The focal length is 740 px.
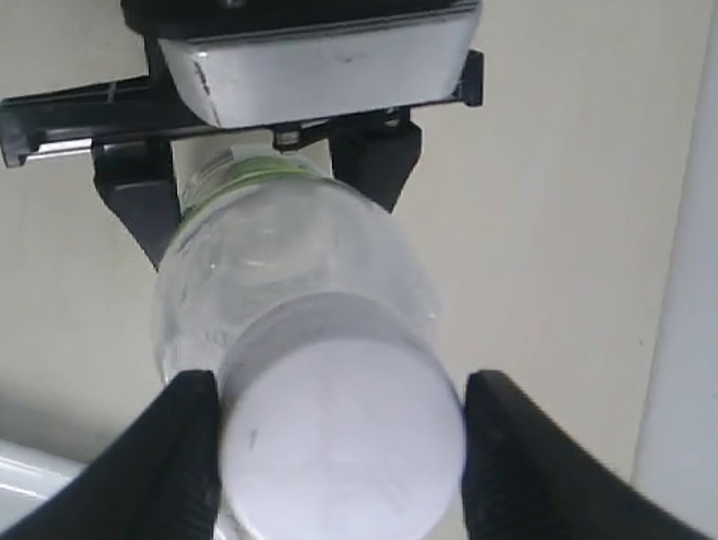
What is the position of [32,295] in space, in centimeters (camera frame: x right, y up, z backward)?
(-13.0, -1.0, -29.3)

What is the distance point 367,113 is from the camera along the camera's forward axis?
250 mm

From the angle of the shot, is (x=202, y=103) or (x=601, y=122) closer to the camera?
(x=202, y=103)

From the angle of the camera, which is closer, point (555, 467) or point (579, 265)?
point (555, 467)

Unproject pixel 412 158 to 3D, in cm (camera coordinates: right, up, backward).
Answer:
(1.9, 3.9, -25.8)

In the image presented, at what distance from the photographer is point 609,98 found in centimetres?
46.4

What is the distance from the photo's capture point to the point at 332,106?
0.574ft

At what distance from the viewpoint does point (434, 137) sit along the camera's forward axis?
0.40 meters

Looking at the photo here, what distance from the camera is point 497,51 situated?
0.42 metres

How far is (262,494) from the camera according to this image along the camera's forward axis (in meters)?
0.08

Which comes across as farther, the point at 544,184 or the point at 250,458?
the point at 544,184

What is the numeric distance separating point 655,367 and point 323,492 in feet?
1.29

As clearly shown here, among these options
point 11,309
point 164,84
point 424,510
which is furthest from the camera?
point 11,309

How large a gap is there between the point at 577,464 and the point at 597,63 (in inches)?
16.47

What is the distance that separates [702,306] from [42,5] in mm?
363

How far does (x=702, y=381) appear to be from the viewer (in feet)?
1.32

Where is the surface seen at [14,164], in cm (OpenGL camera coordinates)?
(-11.2, 3.4, -23.6)

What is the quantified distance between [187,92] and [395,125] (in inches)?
4.03

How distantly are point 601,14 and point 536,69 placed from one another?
68 mm

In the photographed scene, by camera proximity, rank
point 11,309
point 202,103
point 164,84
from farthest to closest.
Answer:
1. point 11,309
2. point 164,84
3. point 202,103

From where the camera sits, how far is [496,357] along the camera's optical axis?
417 mm

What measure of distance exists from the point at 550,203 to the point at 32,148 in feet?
0.98

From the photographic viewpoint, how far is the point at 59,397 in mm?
298
